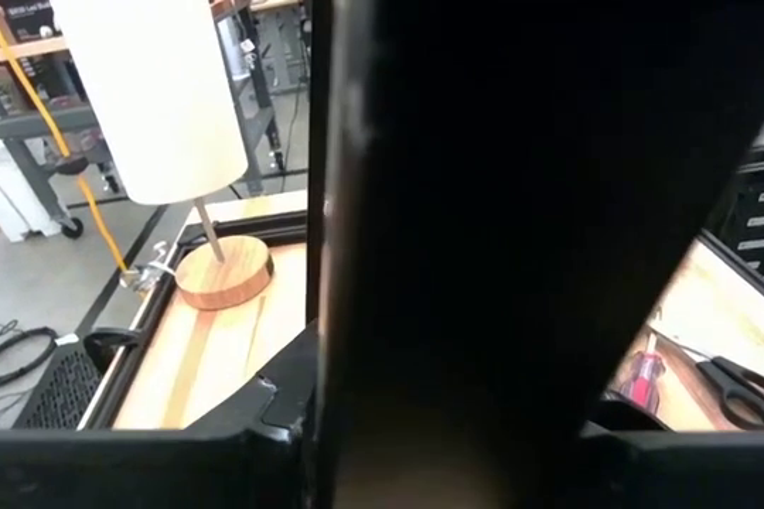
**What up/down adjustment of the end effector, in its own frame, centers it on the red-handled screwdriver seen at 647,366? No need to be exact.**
Just 19cm down.

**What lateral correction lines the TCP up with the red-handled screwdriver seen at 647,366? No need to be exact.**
Close to 29cm right.

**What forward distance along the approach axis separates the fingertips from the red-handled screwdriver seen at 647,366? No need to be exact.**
28cm or so.

